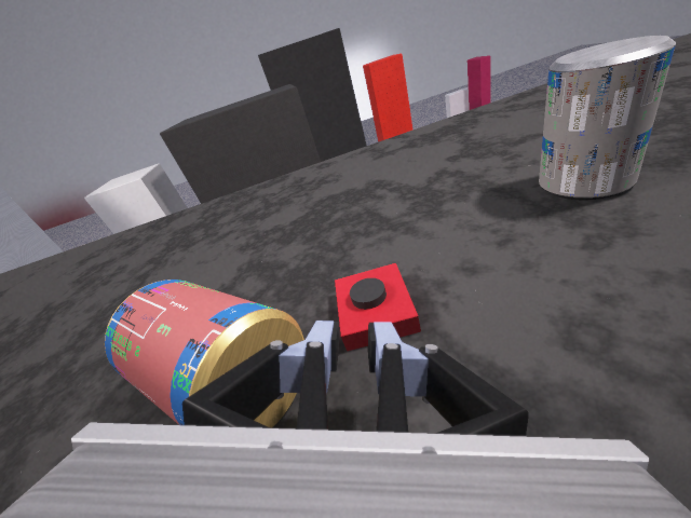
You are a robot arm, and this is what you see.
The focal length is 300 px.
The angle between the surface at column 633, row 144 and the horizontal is 90 degrees.
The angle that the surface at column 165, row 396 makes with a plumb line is 28 degrees.
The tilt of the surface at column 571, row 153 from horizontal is 90 degrees.
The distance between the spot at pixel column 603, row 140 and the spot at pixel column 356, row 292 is 23 cm.
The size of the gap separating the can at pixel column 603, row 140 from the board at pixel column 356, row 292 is 17 cm.
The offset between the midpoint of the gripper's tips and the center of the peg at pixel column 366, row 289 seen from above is 7 cm.
